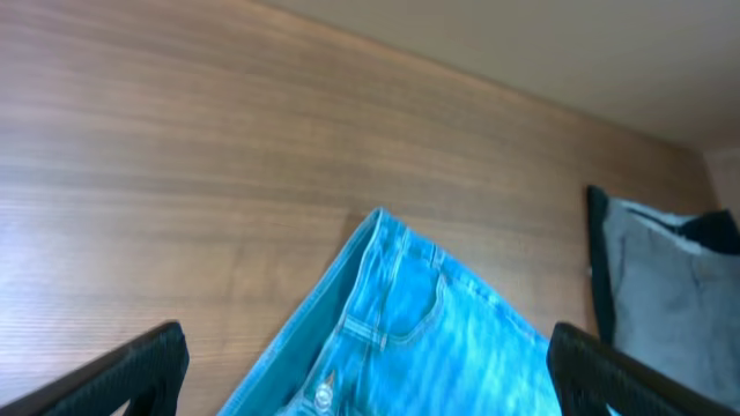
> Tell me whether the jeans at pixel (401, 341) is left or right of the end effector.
I'm going with right.
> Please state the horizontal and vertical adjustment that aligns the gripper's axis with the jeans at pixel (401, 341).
It's 30 mm to the right and 206 mm down in the gripper's frame.
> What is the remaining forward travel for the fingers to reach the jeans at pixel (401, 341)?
The jeans at pixel (401, 341) is 201 mm ahead.
